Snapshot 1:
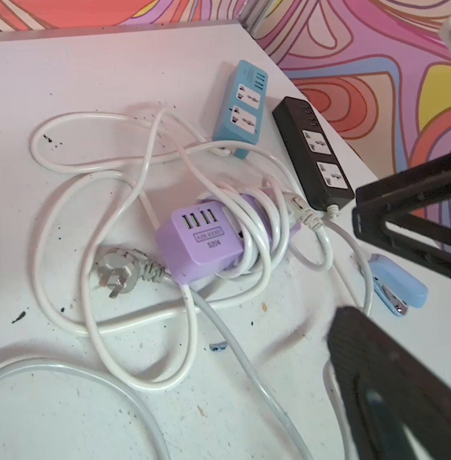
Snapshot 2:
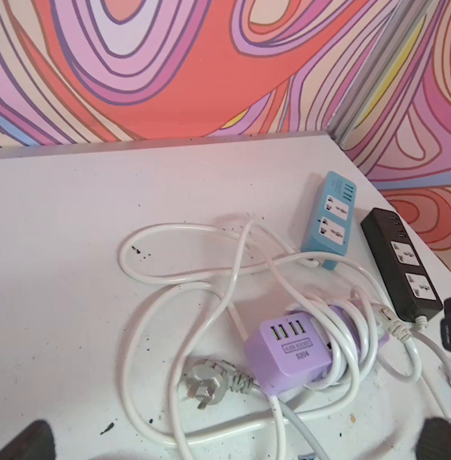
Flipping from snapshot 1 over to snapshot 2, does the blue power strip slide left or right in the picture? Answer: Right
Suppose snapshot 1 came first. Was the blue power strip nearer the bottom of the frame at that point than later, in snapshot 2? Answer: No
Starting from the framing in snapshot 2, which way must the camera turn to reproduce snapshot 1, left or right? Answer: Right
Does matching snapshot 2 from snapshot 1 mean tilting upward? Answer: Yes
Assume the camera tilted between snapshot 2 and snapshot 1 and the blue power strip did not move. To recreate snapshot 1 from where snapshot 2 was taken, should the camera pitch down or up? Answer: Down
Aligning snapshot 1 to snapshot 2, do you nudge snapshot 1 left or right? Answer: Right
